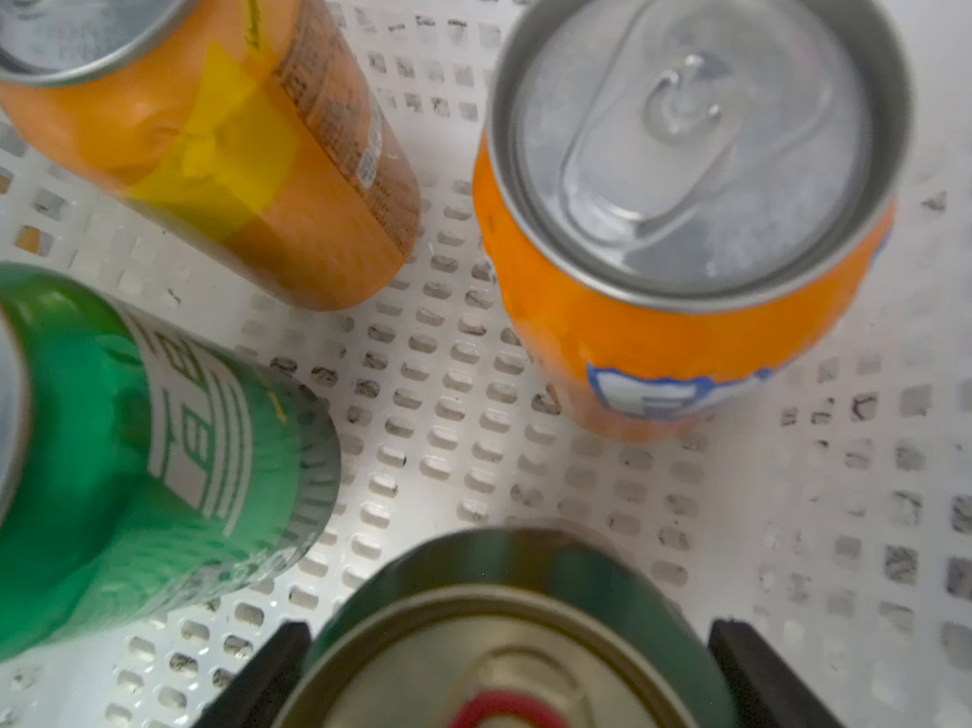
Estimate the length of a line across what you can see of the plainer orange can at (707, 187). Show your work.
True size ~ 5.1 cm
Opposite edges: (483, 140), (891, 226)
Apparent size = sqrt((891 - 483)**2 + (226 - 140)**2) = 417 px
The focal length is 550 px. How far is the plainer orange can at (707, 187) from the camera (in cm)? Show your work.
Depth = focal length * true size / apparent size = 550 * 5.1 / 417 = 6.7 cm
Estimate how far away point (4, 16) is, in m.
0.092
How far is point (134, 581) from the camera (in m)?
0.095
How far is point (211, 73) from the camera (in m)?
0.095
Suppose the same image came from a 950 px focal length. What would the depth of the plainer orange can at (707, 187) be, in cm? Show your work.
Depth = focal length * true size / apparent size = 950 * 5.1 / 417 = 11.6 cm
